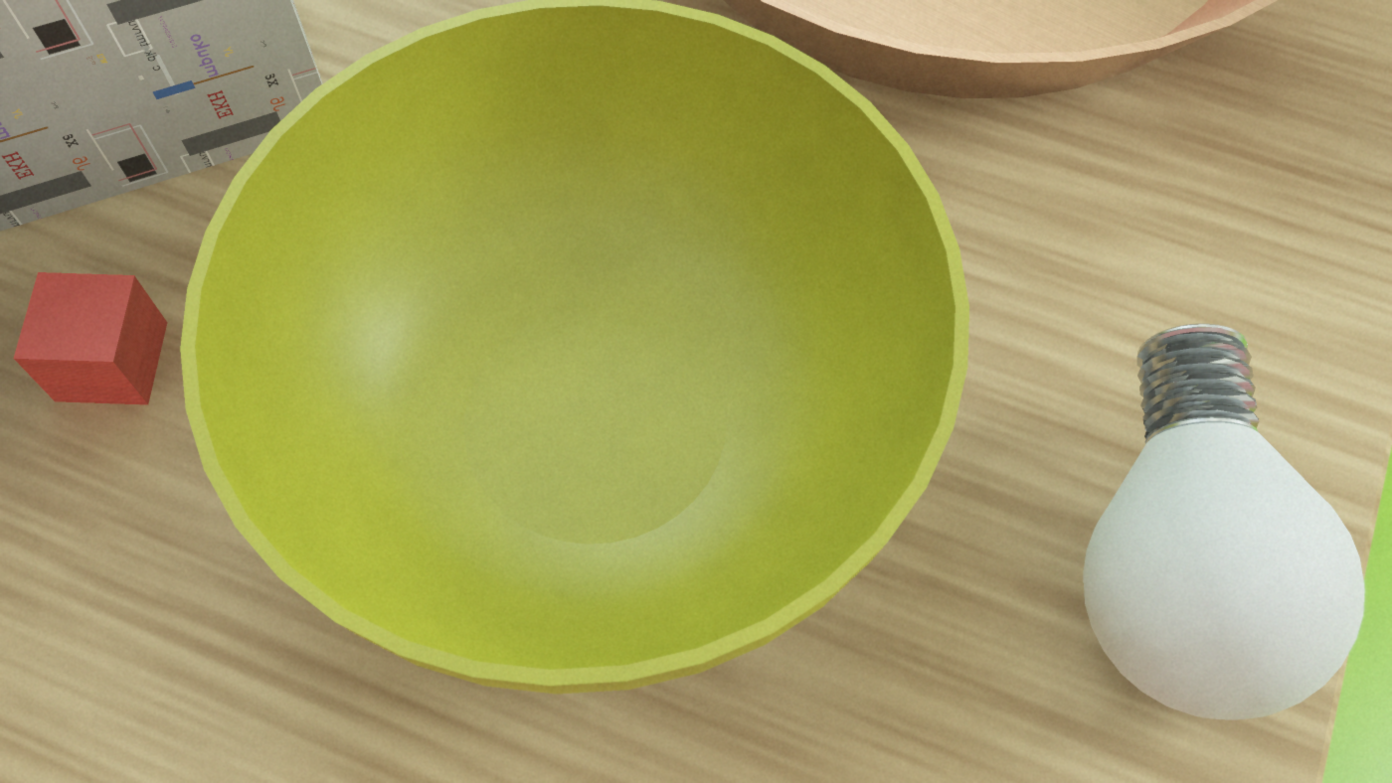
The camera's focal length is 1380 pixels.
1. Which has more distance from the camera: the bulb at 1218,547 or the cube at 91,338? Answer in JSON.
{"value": "cube"}
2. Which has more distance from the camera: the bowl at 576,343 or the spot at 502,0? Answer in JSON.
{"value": "spot at 502,0"}
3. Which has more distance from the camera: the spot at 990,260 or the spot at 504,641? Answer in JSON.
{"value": "spot at 990,260"}
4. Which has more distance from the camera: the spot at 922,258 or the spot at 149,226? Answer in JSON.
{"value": "spot at 149,226"}
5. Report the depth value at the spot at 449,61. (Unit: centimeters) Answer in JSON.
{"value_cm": 33.4}
